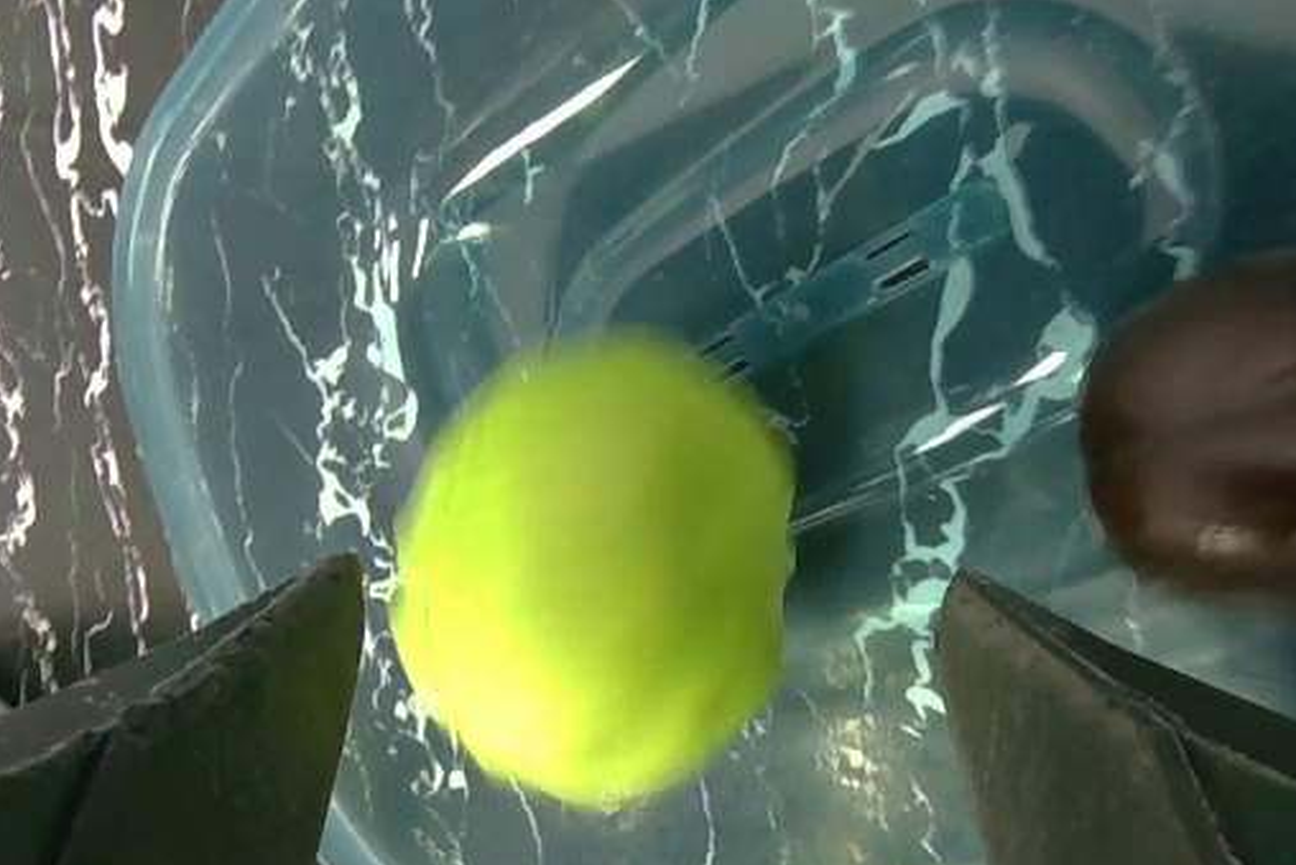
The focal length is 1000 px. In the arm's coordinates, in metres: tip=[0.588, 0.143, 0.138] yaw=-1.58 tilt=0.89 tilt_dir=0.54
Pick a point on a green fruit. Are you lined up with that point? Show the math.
Green fruit: pixel (595, 547)
Spot straight below the gripper: (913, 471)
Gap right in the image ≈ -0.028 m
Gap up in the image ≈ -0.003 m
Image right, in the arm's axes = (cos(yaw), sin(yaw)) = (cos(-1.58), sin(-1.58)) = (-0.009, -1.000)
Image up, in the arm's axes = (-sin(yaw), cos(yaw)) = (1.000, -0.009)
Move = gap right × image right + gap up × image up = -0.028 × (-0.009, -1.000) + (-0.003) × (1.000, -0.009) = (-0.003, 0.028) m
Goal = tip + move = (0.588, 0.143) + (-0.003, 0.028) = (0.585, 0.171) m
Length of the move = √((-0.003)² + 0.028²) = 0.028 m
Lined up (within 0.02 m)? 0.028 ≥ 0.02, so no
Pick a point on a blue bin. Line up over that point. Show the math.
Blue bin: pixel (470, 131)
Spot straight below the gripper: (913, 471)
Gap right in the image ≈ -0.140 m
Gap up in the image ≈ 0.096 m
Image right, in the arm's axes = (cos(yaw), sin(yaw)) = (cos(-1.58), sin(-1.58)) = (-0.009, -1.000)
Image up, in the arm's axes = (-sin(yaw), cos(yaw)) = (1.000, -0.009)
Move = gap right × image right + gap up × image up = -0.140 × (-0.009, -1.000) + 0.096 × (1.000, -0.009) = (0.097, 0.139) m
Goal = tip + move = (0.588, 0.143) + (0.097, 0.139) = (0.685, 0.282) m
Length of the move = √(0.097² + 0.139²) = 0.169 m
Lined up before the move (within 0.02 m)? 0.169 ≥ 0.02, so no
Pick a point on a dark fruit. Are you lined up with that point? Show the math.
Dark fruit: pixel (1269, 417)
Spot straight below the gripper: (913, 471)
Gap right in the image ≈ 0.078 m
Gap up in the image ≈ 0.023 m
Image right, in the arm's axes = (cos(yaw), sin(yaw)) = (cos(-1.58), sin(-1.58)) = (-0.009, -1.000)
Image up, in the arm's axes = (-sin(yaw), cos(yaw)) = (1.000, -0.009)
Move = gap right × image right + gap up × image up = 0.078 × (-0.009, -1.000) + 0.023 × (1.000, -0.009) = (0.022, -0.078) m
Goal = tip + move = (0.588, 0.143) + (0.022, -0.078) = (0.610, 0.065) m
Length of the move = √(0.022² + (-0.078)²) = 0.081 m
Lined up (within 0.02 m)? 0.081 ≥ 0.02, so no
